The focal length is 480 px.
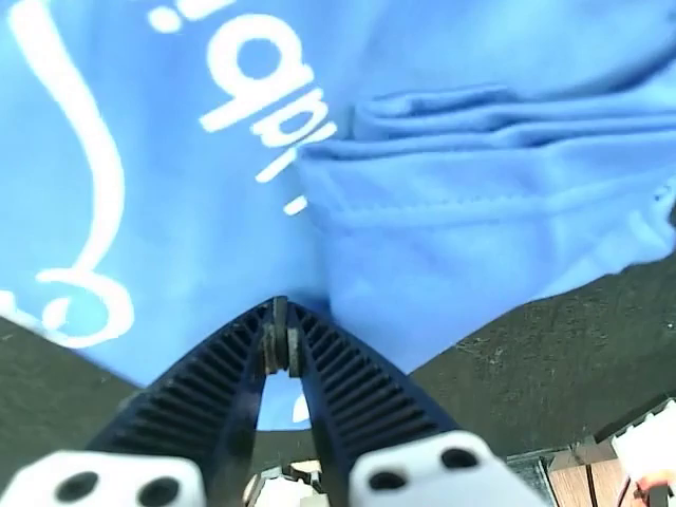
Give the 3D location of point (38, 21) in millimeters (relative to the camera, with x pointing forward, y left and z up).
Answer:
(93, 55, 43)

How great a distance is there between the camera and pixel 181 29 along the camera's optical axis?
0.096 meters

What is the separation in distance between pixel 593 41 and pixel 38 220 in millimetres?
142

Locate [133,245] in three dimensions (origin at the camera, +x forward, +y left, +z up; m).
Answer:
(0.130, 0.052, 0.000)

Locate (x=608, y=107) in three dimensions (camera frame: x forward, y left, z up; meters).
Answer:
(0.118, -0.069, 0.034)

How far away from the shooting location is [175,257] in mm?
132

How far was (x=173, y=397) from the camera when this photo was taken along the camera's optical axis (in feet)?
0.301

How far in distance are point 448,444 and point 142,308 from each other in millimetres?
99

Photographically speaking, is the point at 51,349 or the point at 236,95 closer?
the point at 236,95

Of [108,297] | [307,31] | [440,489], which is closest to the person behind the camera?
[440,489]

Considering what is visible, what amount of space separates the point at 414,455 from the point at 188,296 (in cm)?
8.4

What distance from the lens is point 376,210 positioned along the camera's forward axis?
4.81 inches

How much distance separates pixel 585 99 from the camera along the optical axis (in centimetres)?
11.8

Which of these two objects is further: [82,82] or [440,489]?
[82,82]

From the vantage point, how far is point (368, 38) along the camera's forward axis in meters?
0.104

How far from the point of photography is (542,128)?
0.386 feet

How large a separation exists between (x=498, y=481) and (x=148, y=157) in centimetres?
9.8

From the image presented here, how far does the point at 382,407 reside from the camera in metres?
0.090

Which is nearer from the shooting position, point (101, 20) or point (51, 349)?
point (101, 20)

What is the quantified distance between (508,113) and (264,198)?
0.064m

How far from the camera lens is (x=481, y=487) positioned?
0.239ft

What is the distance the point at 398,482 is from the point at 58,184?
0.330ft

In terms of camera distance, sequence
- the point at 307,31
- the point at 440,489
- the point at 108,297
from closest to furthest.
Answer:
the point at 440,489 → the point at 307,31 → the point at 108,297
